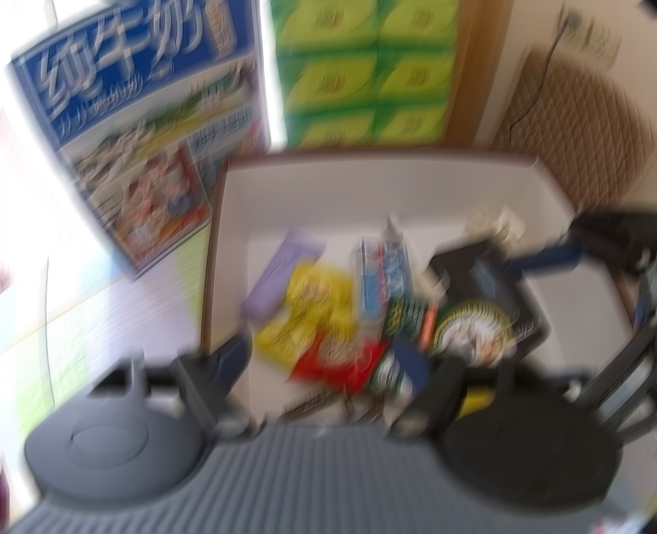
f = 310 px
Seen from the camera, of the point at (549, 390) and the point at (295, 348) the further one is the point at (295, 348).
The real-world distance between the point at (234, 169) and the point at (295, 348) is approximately 17.1cm.
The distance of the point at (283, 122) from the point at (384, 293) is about 25.1cm.
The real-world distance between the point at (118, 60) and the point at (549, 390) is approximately 31.3cm.
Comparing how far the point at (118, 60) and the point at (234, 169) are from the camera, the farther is the point at (234, 169).
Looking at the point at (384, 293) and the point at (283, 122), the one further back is the point at (283, 122).
